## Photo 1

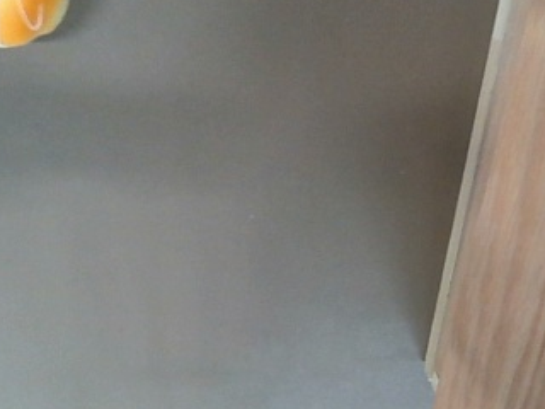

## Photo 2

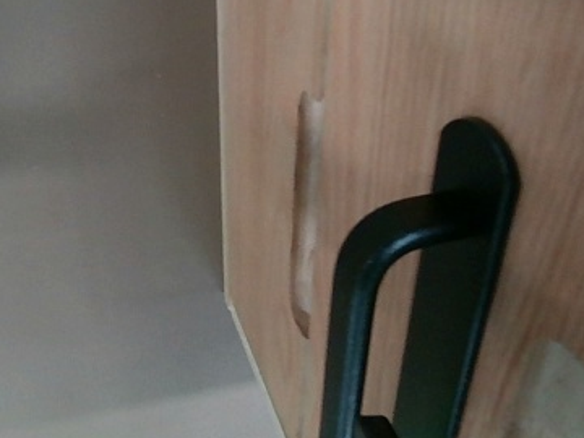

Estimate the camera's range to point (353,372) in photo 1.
45.2 cm
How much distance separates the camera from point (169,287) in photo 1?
39.4 cm
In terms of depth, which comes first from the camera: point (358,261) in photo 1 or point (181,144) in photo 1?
point (181,144) in photo 1
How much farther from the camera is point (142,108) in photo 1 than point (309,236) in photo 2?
5.1 cm
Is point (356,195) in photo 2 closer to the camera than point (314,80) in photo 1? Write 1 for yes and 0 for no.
1
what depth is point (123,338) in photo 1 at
40.9 cm
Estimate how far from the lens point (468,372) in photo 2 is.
17.5 cm
